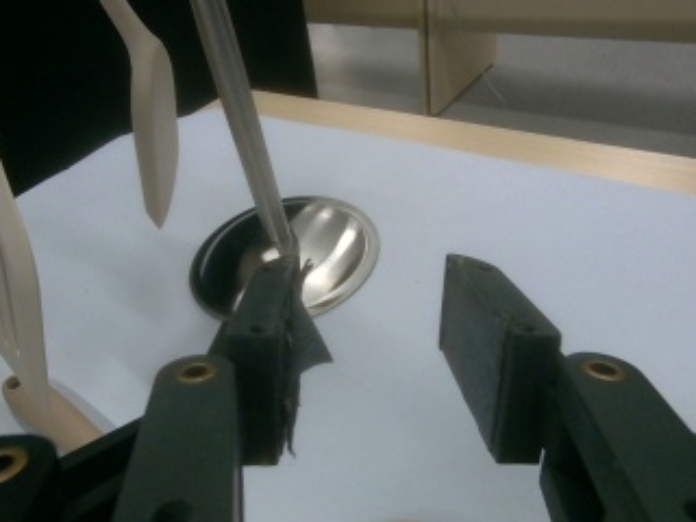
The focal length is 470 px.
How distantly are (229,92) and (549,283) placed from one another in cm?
23.0

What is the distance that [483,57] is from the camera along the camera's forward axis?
74.77 inches

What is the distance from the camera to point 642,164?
0.41m

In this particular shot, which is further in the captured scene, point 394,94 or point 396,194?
point 394,94

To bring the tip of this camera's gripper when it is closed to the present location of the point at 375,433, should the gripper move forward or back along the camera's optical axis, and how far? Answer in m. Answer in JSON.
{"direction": "forward", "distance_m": 0.136}

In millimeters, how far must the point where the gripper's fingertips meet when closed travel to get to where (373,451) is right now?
158

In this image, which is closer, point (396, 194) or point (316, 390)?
point (316, 390)

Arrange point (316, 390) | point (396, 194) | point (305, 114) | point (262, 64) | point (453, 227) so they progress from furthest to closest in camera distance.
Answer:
point (262, 64) > point (305, 114) > point (396, 194) > point (453, 227) > point (316, 390)

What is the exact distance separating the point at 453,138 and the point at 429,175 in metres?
0.10

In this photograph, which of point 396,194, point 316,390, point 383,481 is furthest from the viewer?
point 396,194

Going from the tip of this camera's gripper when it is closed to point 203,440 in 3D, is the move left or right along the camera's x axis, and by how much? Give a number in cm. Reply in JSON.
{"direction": "left", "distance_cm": 2.1}

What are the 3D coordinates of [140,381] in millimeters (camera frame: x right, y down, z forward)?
(-132, 77, 294)

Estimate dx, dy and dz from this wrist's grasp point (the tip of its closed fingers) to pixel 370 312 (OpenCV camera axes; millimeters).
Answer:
(10, 27, 198)

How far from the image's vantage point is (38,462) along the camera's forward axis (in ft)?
0.17

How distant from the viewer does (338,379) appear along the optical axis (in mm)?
277

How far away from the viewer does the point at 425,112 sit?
1.72 meters

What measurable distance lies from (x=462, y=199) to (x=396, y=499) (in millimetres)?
240

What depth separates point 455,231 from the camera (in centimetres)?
35.8

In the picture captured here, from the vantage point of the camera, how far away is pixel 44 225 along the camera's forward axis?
1.460 ft

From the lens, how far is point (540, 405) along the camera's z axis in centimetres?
7.4

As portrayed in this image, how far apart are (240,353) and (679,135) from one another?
69.76 inches

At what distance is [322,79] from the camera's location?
2.05 metres

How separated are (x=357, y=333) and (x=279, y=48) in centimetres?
116.1

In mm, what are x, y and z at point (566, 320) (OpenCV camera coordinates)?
(129, 35, 284)

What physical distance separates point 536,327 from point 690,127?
1797mm

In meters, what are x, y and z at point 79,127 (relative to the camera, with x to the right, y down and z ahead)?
(-0.433, -0.216, 0.742)

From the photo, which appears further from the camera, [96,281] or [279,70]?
[279,70]
